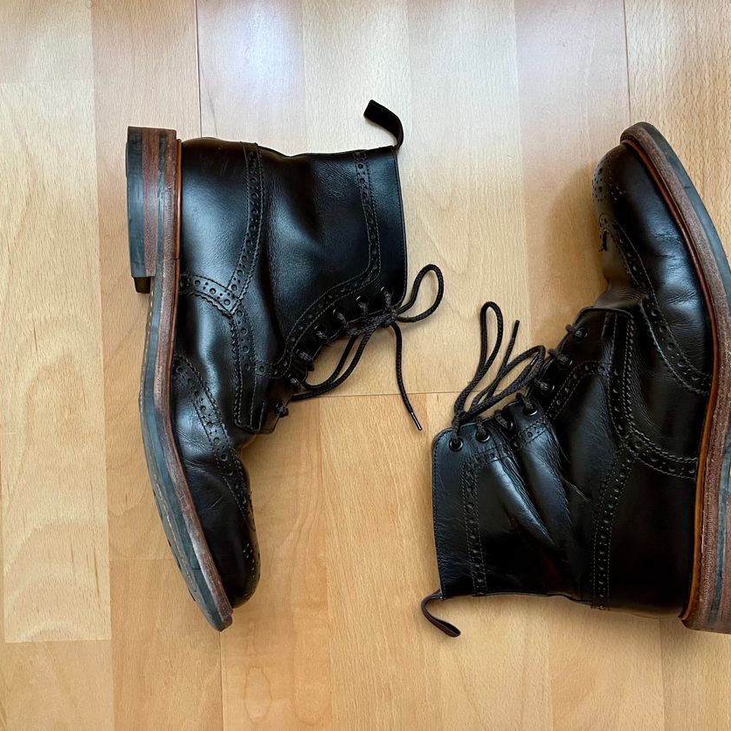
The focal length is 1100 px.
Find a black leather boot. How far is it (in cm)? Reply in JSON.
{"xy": [249, 315], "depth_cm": 64.1}
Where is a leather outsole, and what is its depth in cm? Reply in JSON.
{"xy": [727, 395], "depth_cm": 62.8}
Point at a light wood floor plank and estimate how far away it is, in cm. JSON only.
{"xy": [51, 362], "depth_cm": 70.7}
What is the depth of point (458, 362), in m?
0.696
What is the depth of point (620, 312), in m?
0.648
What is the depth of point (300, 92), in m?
0.701
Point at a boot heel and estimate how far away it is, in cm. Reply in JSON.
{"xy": [148, 196], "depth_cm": 62.1}
